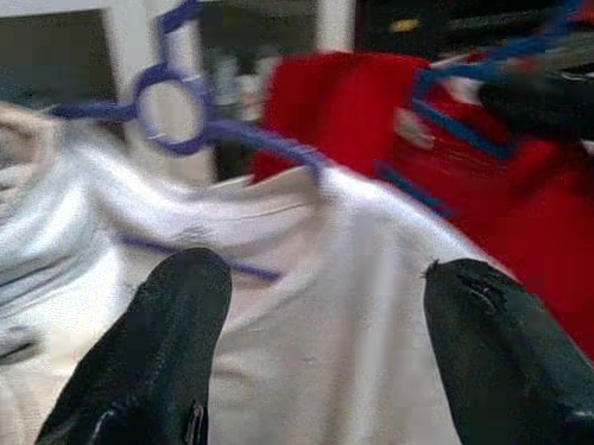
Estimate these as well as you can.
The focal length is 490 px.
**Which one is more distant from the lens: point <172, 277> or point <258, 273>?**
point <258, 273>

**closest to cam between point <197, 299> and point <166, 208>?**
point <197, 299>

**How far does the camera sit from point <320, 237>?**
around 0.226 metres

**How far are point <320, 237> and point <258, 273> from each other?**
around 0.038 metres

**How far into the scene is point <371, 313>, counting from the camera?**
around 0.232 metres

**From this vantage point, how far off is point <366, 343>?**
around 0.238 metres

